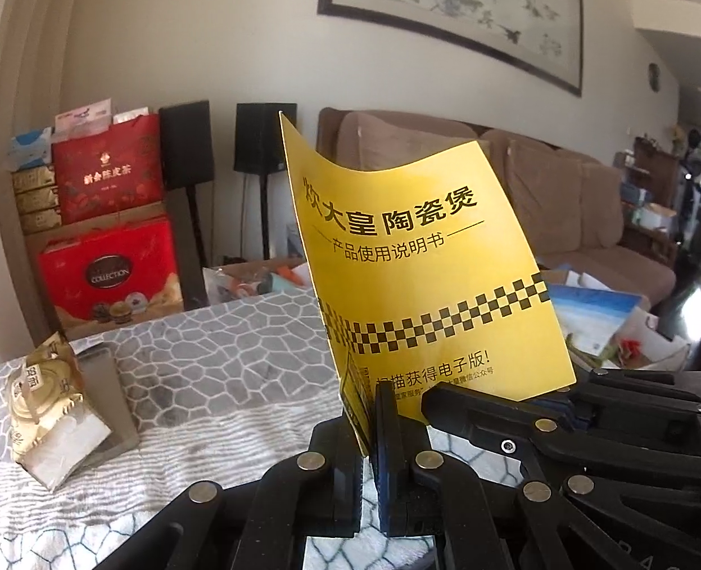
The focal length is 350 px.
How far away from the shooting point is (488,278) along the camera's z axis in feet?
0.428

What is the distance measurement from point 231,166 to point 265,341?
88.0 centimetres

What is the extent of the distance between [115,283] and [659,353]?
97.5 centimetres

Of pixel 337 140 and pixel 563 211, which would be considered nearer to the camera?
pixel 337 140

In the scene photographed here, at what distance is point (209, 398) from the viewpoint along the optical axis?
306 millimetres

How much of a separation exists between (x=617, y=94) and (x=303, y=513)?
302.1 cm

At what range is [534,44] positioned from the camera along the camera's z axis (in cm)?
133.8

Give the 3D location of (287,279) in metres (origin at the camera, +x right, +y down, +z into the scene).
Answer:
(-0.163, -0.015, 0.892)

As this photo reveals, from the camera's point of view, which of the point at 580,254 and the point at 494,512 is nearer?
the point at 494,512

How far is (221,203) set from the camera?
110.0 cm

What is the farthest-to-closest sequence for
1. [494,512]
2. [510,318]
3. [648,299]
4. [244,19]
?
[648,299] > [244,19] > [510,318] > [494,512]

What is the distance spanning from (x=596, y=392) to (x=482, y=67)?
1.677 meters

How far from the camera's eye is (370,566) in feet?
0.550

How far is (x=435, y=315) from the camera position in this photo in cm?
13.5

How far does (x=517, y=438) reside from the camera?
0.091 meters

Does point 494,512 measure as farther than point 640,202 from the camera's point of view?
No

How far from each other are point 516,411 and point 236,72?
1.236m

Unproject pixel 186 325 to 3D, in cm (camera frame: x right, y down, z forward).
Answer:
(-21.4, 5.0, 41.8)

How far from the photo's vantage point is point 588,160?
1.518 m

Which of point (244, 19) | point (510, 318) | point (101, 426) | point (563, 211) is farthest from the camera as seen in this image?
point (563, 211)

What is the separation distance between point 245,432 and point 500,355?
232mm

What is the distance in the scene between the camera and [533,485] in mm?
61

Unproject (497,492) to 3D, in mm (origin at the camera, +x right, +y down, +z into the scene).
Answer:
(34, 48, 66)
